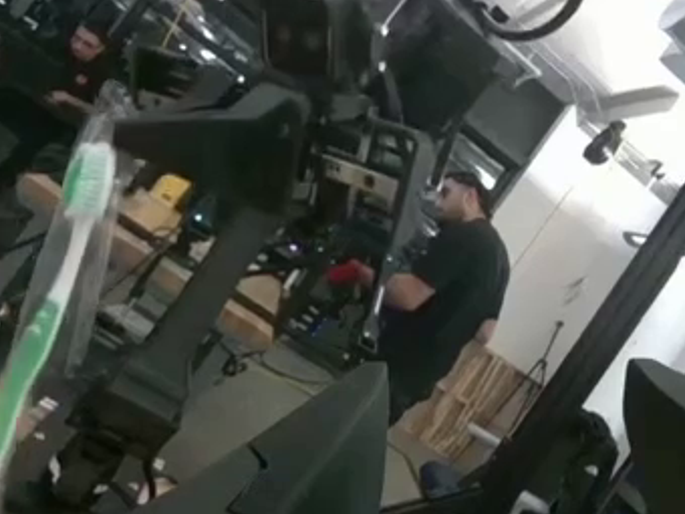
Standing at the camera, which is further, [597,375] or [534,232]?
[534,232]

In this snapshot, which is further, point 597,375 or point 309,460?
point 597,375

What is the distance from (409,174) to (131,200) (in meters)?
2.137

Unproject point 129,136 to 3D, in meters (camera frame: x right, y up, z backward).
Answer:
(-0.082, 0.048, -0.277)

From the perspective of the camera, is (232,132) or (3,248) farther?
(3,248)

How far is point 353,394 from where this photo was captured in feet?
0.299

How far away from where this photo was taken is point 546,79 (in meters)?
5.047

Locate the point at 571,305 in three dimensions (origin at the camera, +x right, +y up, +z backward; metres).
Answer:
(1.820, -0.384, -4.980)

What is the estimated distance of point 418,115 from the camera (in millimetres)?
382

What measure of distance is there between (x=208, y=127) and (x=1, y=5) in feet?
15.407

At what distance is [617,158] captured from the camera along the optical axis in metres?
4.804

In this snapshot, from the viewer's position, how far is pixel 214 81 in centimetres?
33.3

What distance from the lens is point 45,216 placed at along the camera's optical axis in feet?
6.098

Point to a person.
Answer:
[452, 295]

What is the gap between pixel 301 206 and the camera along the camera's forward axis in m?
0.335

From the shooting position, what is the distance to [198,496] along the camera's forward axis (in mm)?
65

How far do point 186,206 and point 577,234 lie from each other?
11.018 feet

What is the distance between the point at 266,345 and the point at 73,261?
1668 millimetres
